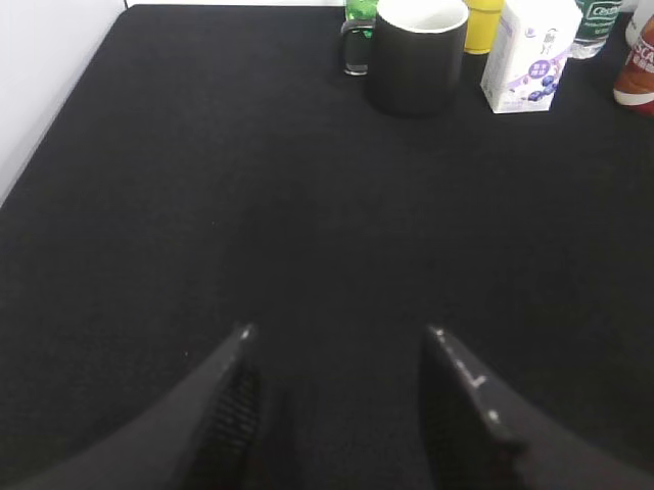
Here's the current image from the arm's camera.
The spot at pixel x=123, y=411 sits 28.6 cm from the camera.
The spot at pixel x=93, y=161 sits 42.7 cm from the camera.
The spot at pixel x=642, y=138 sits 46.0 cm from the camera.
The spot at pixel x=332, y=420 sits 28.4 cm from the camera.
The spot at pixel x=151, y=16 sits 59.8 cm from the camera.
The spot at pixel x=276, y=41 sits 56.5 cm from the camera.
